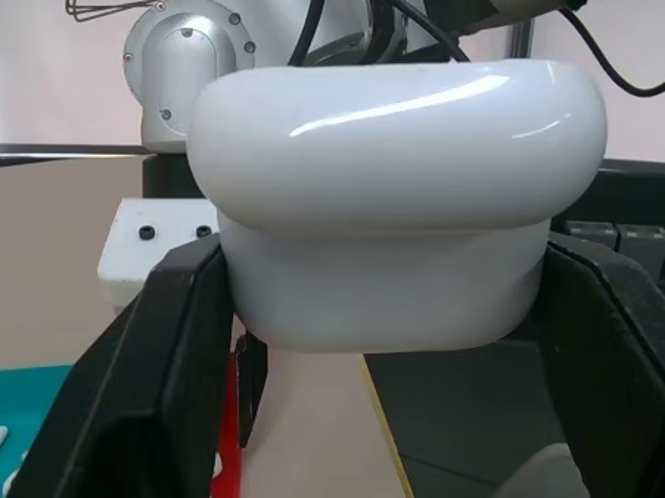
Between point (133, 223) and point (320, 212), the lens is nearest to point (320, 212).
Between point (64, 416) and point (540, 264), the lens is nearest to point (64, 416).
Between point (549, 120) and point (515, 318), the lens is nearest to point (549, 120).
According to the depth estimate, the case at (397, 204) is 7.4 centimetres from the camera.
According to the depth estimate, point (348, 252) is 8.5 centimetres from the camera.
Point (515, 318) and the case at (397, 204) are 3.3 centimetres apart.
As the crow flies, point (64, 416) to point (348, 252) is 4.2 centimetres.
